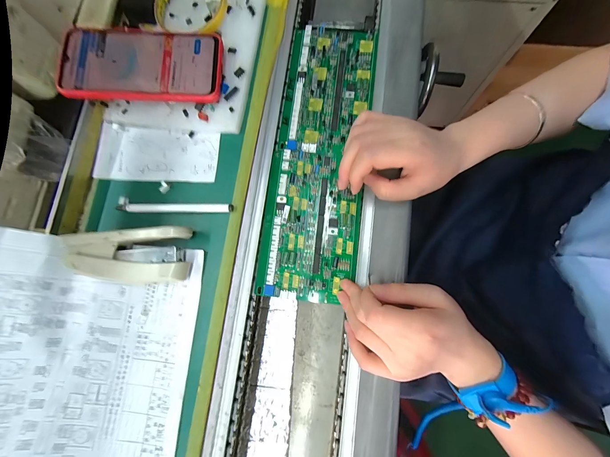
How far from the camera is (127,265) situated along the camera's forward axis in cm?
26.1

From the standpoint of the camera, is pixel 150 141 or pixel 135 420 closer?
pixel 135 420

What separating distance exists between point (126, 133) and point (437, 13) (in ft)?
2.198

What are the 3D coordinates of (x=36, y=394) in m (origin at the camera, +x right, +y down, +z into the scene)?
(-0.244, 0.152, 0.256)

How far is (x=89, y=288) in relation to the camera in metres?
0.284

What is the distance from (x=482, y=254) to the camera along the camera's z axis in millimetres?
385

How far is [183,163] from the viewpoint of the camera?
305mm

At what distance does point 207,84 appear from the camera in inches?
11.31

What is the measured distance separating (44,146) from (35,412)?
0.300 meters

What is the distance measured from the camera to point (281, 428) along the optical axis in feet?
1.122

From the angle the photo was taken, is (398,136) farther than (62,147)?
No

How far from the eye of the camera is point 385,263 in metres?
0.273

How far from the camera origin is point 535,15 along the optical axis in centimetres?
58.9

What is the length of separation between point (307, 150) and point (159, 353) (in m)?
0.249

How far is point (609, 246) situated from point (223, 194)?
316mm

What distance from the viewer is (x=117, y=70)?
0.289 meters

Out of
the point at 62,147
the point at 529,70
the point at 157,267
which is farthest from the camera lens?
the point at 529,70

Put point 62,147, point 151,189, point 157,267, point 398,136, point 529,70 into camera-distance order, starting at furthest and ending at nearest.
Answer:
point 529,70 > point 62,147 > point 151,189 > point 157,267 > point 398,136

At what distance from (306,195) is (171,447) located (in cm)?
26.1

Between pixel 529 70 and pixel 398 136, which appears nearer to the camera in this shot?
pixel 398 136

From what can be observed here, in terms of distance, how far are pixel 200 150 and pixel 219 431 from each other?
10.89 inches

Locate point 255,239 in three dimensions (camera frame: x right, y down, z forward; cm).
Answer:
(-5.1, 1.1, 28.8)

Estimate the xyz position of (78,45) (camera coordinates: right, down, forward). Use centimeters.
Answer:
(-23.5, -19.0, 29.2)
